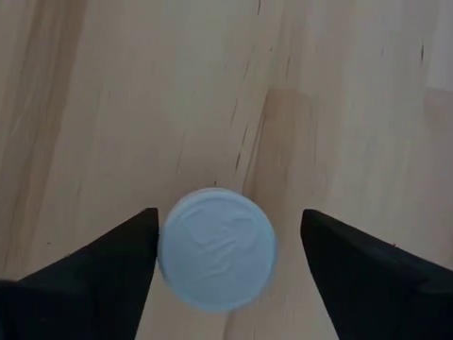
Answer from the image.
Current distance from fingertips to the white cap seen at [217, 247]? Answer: around 16mm
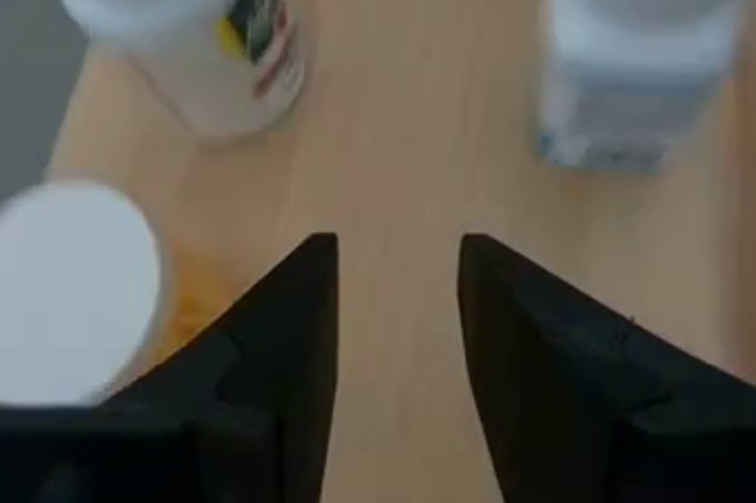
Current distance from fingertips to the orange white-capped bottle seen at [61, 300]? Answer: around 69mm
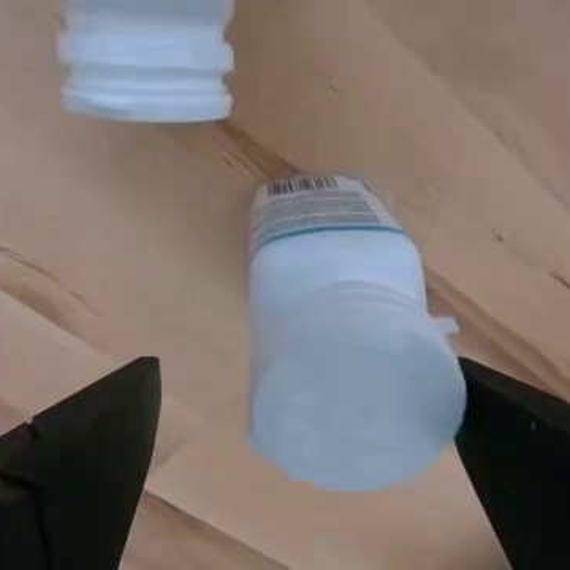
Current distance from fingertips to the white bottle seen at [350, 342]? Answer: around 26mm
